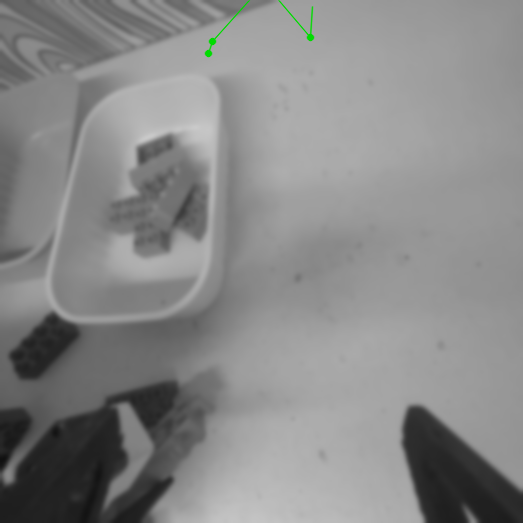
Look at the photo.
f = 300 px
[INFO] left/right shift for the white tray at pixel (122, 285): Left by 14 cm.
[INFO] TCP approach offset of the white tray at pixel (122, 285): 22 cm.
